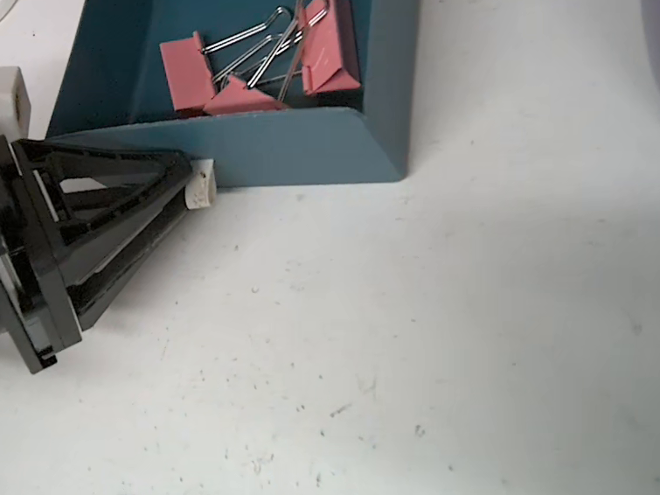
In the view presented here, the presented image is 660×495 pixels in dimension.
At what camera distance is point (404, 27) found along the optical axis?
0.916 ft

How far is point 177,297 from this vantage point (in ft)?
1.009

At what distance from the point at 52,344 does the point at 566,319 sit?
20.4 centimetres

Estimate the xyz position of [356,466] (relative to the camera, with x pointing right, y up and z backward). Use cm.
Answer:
(0.7, -8.1, -25.3)

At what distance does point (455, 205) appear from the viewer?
0.889ft

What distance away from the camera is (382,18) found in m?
0.254

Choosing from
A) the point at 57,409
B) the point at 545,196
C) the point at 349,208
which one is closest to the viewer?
the point at 545,196

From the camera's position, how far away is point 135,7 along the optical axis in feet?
1.173

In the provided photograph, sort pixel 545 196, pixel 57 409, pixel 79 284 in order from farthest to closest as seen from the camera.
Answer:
pixel 57 409 → pixel 545 196 → pixel 79 284

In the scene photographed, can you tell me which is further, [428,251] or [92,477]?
[92,477]

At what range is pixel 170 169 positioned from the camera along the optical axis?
10.28 inches

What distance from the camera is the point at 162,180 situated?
25.6 cm

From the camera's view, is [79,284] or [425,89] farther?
[425,89]

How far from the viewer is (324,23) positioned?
0.302m

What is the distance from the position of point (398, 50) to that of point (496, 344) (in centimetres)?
12.2

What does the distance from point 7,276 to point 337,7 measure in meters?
0.207

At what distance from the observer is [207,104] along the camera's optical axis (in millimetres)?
319

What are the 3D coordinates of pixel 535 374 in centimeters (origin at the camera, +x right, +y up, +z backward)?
(7.0, -4.2, -24.2)

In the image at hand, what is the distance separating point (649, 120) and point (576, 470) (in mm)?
124

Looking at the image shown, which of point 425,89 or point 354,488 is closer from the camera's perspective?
point 354,488

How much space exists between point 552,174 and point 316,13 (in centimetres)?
13.5

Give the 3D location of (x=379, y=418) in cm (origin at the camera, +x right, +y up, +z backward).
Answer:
(1.7, -6.3, -25.5)

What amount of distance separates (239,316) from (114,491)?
0.338 feet
